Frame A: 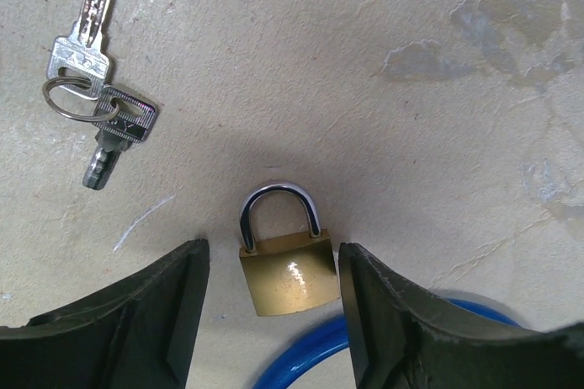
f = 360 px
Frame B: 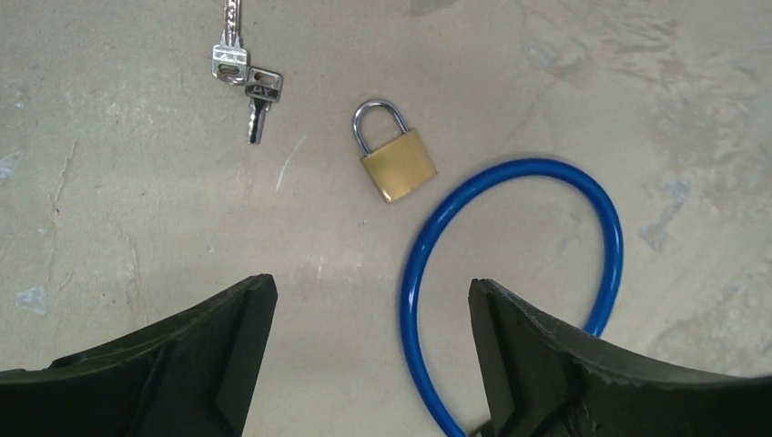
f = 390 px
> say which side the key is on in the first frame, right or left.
left
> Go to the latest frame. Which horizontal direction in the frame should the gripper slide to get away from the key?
right
